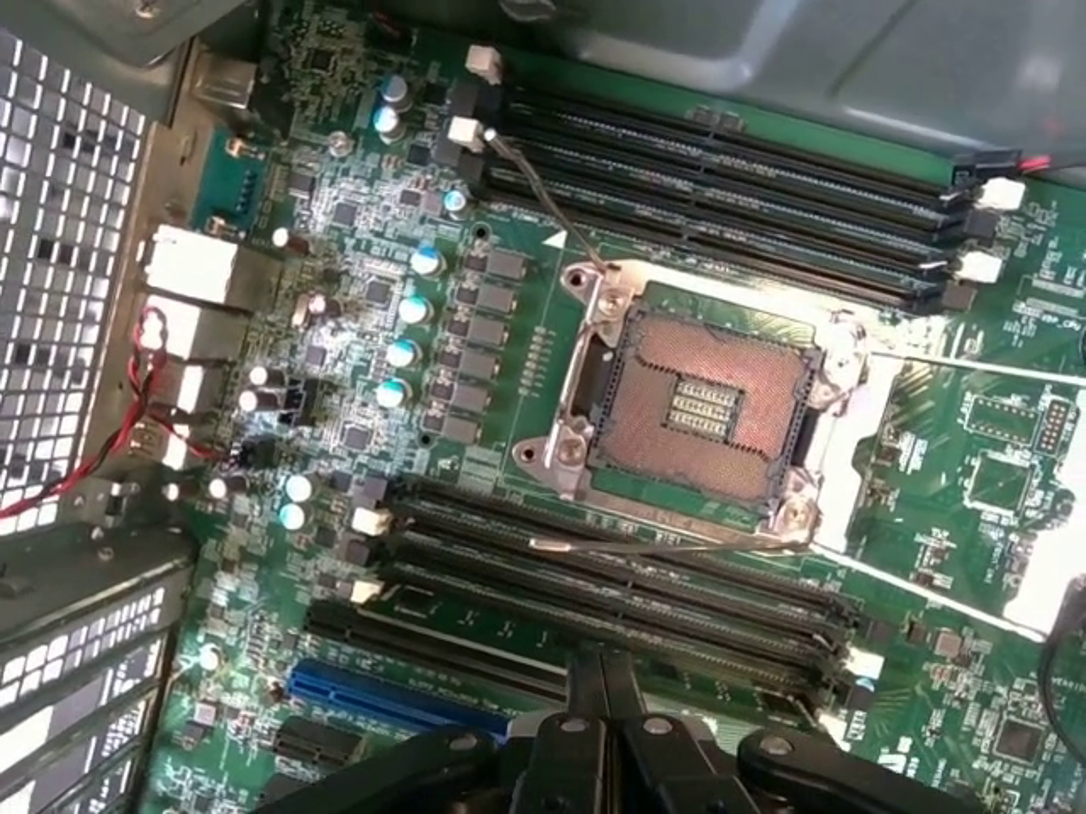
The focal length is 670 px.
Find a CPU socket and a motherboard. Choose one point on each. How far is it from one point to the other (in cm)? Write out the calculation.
CPU socket: pixel (703, 428), depth ≈ 20.4 cm
Motherboard: pixel (786, 348), depth ≈ 20.1 cm
Gap in the image plane ≈ 3.4 cm
Depth gap = 20.4 − 20.1 = 0.3 cm
Distance = √(gap in the image plane² + depth gap²) = √(3.4² + 0.3²) = 3.4 cm
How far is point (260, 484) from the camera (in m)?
0.216
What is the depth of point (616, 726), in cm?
10.8
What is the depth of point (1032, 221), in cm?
19.6
